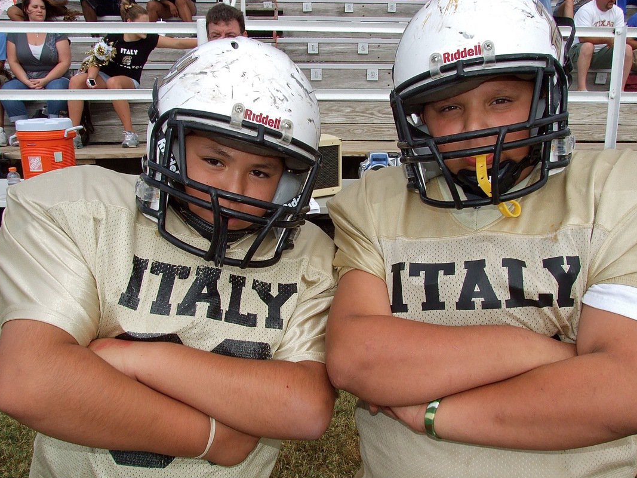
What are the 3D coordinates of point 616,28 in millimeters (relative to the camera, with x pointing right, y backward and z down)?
(2494, -4849, -1757)

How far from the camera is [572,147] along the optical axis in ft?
5.28

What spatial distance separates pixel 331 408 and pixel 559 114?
1043mm

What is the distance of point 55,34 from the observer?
648 centimetres

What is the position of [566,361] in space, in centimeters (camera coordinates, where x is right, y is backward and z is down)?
(58, -135, 29)

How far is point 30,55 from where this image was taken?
6.48 m

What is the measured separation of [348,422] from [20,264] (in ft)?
6.04

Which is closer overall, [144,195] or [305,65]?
[144,195]

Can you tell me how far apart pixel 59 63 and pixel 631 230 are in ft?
21.1

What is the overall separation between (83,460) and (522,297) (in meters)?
1.26

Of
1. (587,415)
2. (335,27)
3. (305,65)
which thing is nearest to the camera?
(587,415)

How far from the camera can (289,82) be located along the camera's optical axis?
1.79 metres

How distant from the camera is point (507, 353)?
1404 mm

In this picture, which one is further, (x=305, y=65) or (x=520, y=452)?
(x=305, y=65)

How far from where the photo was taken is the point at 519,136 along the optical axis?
5.43ft

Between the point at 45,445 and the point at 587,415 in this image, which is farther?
the point at 45,445

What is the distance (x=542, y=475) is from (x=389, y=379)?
1.59 ft

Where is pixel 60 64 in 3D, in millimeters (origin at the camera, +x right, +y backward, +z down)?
(-2801, -6413, -1897)

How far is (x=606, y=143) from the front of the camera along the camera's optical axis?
5.03 m

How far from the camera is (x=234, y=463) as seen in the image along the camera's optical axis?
1618 millimetres

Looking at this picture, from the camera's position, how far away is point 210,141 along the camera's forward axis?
1.76 m

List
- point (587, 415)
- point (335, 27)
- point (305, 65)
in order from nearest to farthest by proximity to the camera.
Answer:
point (587, 415), point (335, 27), point (305, 65)

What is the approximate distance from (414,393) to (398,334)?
5.9 inches
